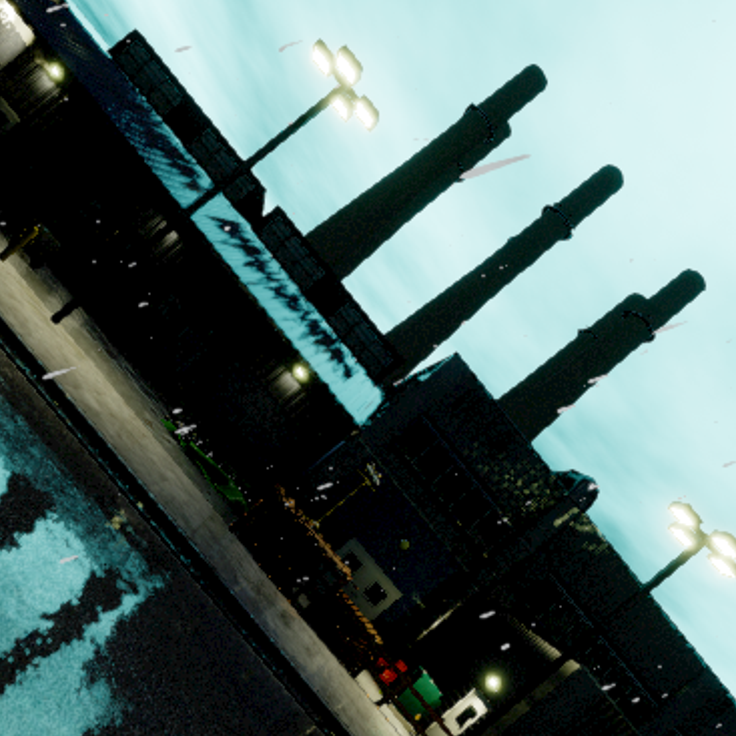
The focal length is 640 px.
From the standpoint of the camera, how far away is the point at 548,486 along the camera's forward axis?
25595mm

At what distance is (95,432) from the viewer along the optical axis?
11.6 meters

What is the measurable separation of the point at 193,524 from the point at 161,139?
22934mm

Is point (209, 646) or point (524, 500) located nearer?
point (209, 646)

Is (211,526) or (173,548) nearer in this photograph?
(173,548)

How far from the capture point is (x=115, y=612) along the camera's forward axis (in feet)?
23.4

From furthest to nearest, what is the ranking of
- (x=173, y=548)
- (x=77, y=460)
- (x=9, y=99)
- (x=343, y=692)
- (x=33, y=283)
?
1. (x=9, y=99)
2. (x=33, y=283)
3. (x=343, y=692)
4. (x=173, y=548)
5. (x=77, y=460)

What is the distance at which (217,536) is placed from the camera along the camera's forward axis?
14.5 m

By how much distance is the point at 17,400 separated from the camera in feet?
32.2

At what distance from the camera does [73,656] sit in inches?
220

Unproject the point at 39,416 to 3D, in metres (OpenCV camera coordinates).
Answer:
(-5.49, 0.84, 10.21)

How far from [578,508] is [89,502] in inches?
774

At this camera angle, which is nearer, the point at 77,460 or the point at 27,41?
the point at 77,460

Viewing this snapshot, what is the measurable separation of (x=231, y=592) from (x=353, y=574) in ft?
43.9

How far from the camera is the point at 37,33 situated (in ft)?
85.9

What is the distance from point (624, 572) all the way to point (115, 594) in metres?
23.1

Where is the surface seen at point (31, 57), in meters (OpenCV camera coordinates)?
(-16.54, -14.86, 32.20)

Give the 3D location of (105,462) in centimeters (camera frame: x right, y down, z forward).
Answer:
(-491, 179, 1141)

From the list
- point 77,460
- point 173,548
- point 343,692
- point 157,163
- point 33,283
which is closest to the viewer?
point 77,460

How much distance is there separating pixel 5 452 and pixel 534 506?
21.3 metres

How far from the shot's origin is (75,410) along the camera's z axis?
11.6 meters

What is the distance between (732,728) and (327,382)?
21.5m

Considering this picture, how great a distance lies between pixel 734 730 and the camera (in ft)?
83.4
